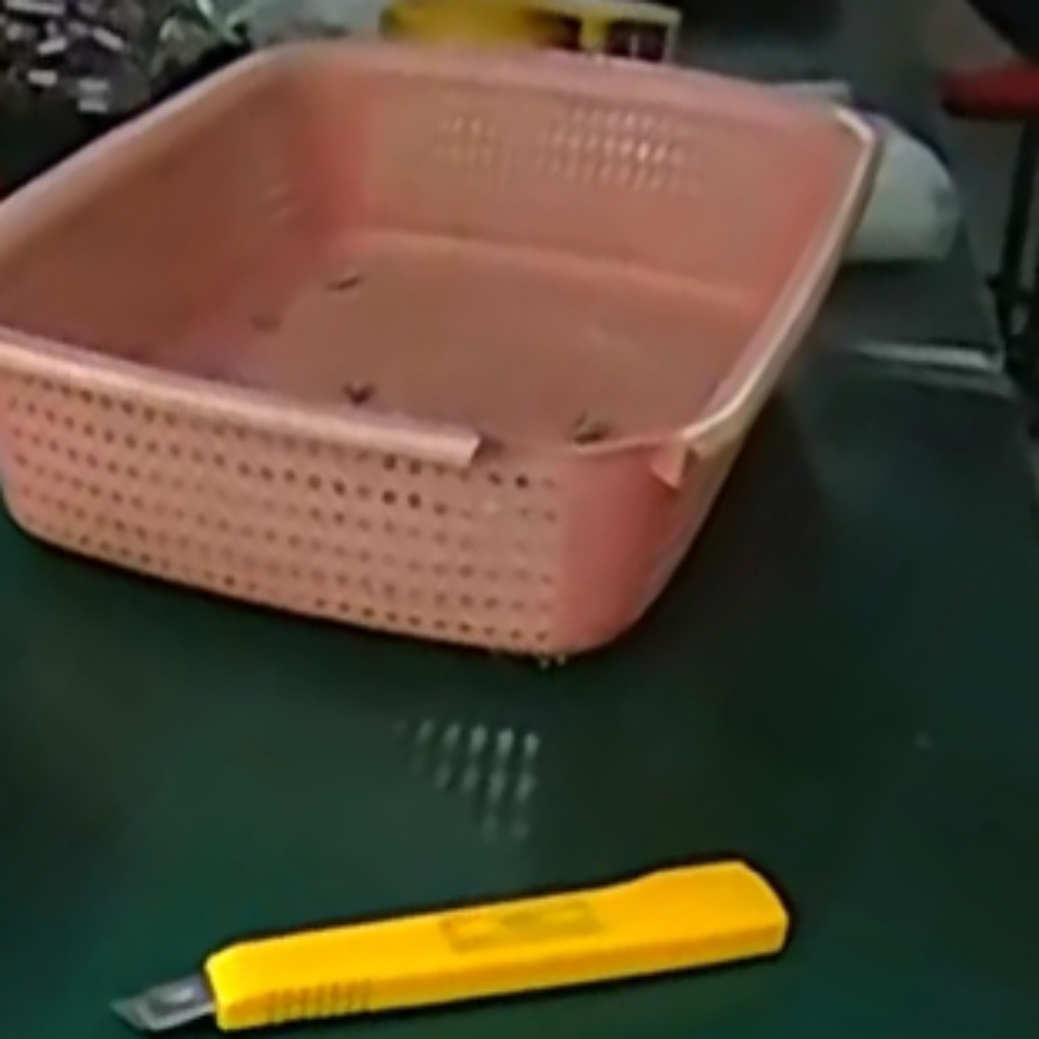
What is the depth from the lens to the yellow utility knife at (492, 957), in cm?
37.5
